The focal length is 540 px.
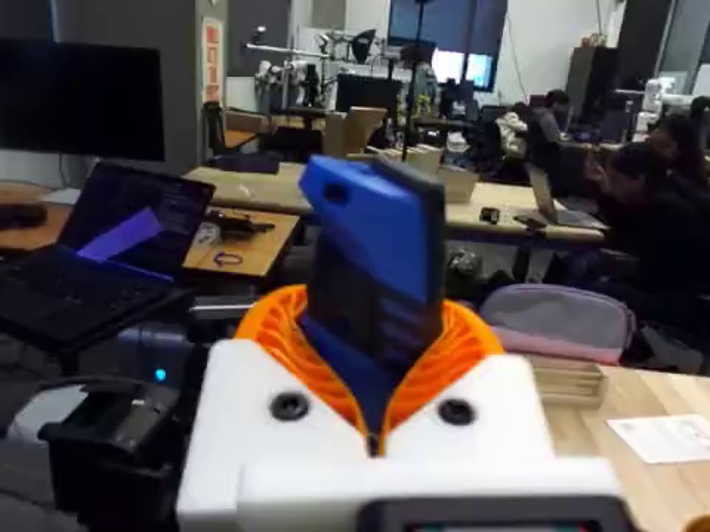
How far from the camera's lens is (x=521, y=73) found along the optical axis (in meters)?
5.761

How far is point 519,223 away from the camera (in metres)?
2.073

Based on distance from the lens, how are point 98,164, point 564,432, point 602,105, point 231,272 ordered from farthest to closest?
1. point 602,105
2. point 231,272
3. point 98,164
4. point 564,432

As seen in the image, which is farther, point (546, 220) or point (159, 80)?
point (546, 220)

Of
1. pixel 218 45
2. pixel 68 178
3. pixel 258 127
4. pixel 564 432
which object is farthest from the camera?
pixel 258 127

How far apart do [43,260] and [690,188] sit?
2.142m

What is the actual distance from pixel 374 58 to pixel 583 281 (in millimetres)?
4017

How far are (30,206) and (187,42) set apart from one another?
162.6 centimetres

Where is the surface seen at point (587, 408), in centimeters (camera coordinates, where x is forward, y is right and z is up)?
(77.4, 33.4, -20.5)

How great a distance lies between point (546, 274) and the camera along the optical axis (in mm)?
2619

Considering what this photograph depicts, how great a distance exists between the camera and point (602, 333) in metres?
0.778

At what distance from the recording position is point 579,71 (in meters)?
5.615

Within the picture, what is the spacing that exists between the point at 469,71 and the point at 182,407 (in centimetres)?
591.9

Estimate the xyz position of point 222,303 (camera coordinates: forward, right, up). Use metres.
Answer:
(0.290, -0.071, -0.020)

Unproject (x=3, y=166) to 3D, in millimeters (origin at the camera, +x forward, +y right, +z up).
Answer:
(2243, -1451, 414)

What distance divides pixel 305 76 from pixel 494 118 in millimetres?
2532

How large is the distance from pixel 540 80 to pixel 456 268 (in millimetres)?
4055

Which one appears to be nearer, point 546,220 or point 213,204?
point 213,204

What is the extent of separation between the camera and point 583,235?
201.3cm

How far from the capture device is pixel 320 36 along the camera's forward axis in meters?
5.486

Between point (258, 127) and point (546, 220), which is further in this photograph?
point (258, 127)

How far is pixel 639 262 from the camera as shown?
6.947ft

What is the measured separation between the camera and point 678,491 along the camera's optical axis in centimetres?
63.4
